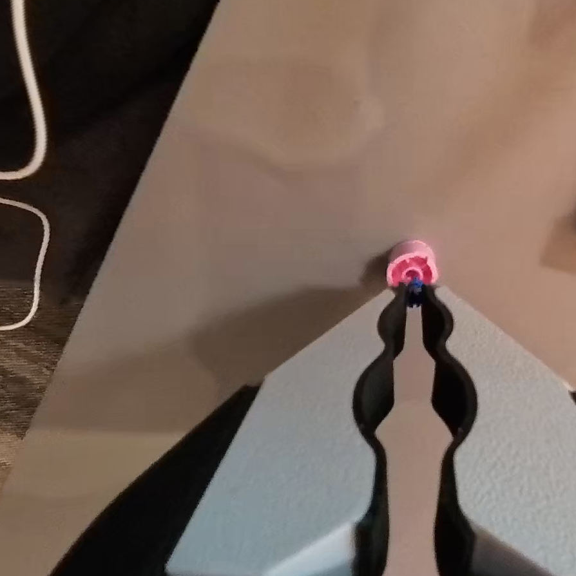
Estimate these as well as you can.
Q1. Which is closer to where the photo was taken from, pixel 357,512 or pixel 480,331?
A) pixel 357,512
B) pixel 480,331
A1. A)

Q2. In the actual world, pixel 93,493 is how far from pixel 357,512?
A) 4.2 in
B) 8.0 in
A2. B)

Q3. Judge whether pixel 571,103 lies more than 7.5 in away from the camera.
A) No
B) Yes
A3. A)

